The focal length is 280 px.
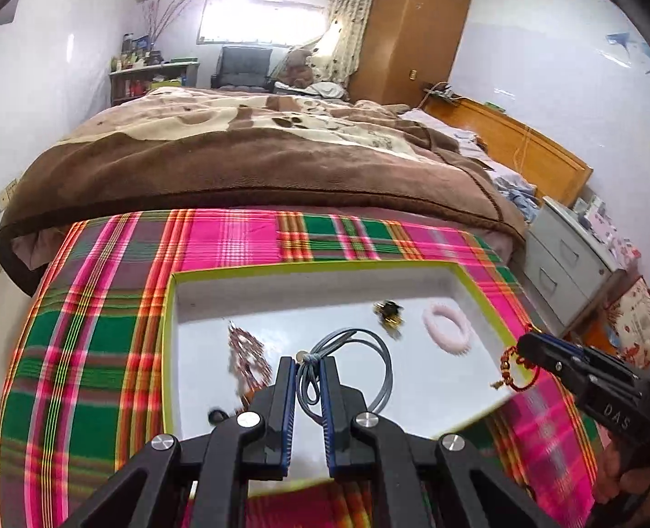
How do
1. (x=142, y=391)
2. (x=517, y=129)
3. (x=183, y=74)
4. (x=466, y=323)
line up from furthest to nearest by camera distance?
(x=183, y=74) > (x=517, y=129) > (x=466, y=323) > (x=142, y=391)

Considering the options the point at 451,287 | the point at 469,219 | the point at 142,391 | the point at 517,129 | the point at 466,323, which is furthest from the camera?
the point at 517,129

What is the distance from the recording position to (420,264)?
10.57 inches

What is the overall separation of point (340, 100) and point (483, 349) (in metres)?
2.533

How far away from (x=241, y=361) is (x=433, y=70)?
2.473 m

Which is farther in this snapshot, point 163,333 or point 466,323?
point 466,323

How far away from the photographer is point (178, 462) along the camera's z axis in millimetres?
53

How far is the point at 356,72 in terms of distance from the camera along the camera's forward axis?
7.366ft

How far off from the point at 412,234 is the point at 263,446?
13.69 inches

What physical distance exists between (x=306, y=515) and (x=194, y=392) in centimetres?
10.4

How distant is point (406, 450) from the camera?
6.1cm

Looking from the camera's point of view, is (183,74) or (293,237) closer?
(293,237)

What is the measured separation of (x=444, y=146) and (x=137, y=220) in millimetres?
1380

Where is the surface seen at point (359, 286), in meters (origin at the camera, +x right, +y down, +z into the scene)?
(0.031, 0.020, 0.250)

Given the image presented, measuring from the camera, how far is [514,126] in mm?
1252

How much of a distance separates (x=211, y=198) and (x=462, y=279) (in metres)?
0.486

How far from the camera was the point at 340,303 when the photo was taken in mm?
240

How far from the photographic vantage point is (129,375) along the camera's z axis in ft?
0.476

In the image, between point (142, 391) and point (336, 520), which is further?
point (142, 391)

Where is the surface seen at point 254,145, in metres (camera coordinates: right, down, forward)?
(-0.176, -0.308, 0.659)

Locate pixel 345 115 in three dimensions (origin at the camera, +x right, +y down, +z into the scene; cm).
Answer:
(10.2, -70.7, 120.2)

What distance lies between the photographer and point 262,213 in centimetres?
32.3

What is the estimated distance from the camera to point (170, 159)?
52.4 centimetres
